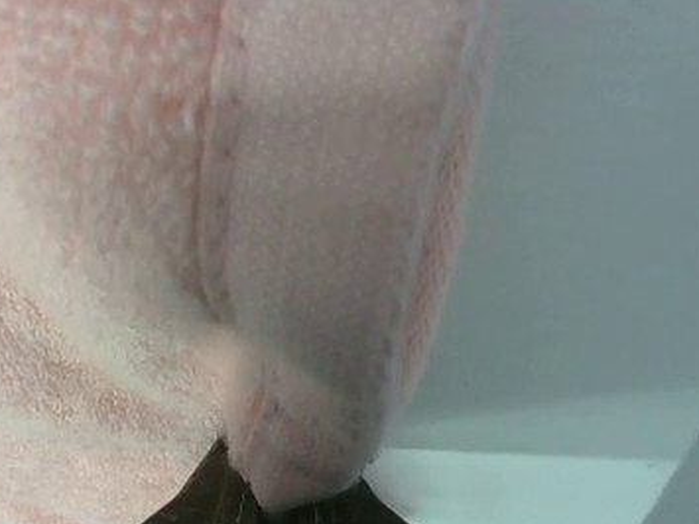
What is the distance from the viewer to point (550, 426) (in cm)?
14.0

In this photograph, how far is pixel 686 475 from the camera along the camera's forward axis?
0.514ft

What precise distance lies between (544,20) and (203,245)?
1.91 inches

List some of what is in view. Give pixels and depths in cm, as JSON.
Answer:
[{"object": "hem", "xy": [325, 264], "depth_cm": 10.2}]

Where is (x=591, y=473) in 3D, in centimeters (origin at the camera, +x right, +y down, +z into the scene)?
(4.8, 4.2, 15.5)

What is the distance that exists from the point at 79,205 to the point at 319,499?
49 millimetres

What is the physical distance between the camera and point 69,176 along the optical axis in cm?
9.3

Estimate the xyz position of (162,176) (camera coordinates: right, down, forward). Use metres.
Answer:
(-0.023, -0.010, 0.094)

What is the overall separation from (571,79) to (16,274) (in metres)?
0.077

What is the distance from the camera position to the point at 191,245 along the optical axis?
10.1 cm

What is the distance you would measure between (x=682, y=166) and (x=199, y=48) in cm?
5.5

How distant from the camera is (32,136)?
0.293ft

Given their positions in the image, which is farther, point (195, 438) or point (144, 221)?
point (195, 438)

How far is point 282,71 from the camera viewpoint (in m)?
0.084

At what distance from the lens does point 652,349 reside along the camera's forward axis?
0.121m

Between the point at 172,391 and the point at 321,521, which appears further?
the point at 172,391

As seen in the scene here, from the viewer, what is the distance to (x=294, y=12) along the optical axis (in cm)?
7.9

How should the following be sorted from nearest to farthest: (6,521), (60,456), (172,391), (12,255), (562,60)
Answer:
(562,60)
(12,255)
(172,391)
(60,456)
(6,521)
